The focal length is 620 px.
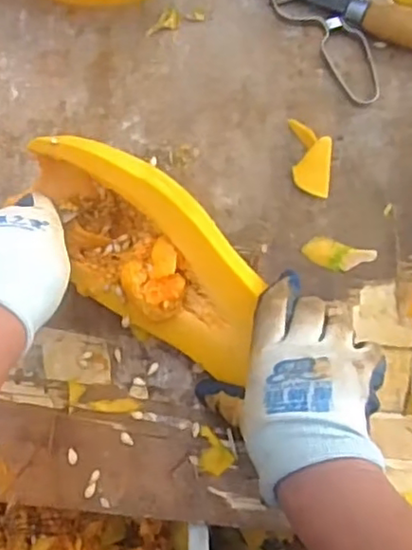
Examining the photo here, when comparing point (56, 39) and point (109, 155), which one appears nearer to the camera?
point (109, 155)

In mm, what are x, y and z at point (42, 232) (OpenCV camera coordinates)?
(-117, -30, 437)

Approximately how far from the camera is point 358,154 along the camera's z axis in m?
0.589

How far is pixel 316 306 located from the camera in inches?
18.07

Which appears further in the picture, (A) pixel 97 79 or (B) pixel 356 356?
(A) pixel 97 79

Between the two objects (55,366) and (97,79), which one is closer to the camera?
(55,366)

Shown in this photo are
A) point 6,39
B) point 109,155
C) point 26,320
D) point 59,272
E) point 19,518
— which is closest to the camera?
point 26,320

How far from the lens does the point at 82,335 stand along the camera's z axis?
530 mm

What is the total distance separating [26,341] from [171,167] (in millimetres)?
257

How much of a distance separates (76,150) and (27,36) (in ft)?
0.785

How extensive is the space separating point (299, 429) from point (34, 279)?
0.659 ft

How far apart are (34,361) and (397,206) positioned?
13.56 inches

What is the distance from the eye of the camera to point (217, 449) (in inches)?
19.43

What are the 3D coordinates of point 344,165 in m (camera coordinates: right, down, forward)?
(0.125, -0.099, 0.584)

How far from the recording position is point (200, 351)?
0.494 m

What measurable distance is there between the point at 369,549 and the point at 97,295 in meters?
0.283

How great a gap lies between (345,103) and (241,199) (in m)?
0.138

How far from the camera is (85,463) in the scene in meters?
0.493

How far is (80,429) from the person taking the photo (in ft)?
1.642

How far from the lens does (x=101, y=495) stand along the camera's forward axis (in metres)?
0.485

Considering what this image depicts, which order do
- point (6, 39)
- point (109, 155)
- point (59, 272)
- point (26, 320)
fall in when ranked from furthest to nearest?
point (6, 39) → point (109, 155) → point (59, 272) → point (26, 320)

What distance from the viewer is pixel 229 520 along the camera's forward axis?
0.479 m

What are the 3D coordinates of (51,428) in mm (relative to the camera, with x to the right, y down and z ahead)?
(-127, 125, 500)
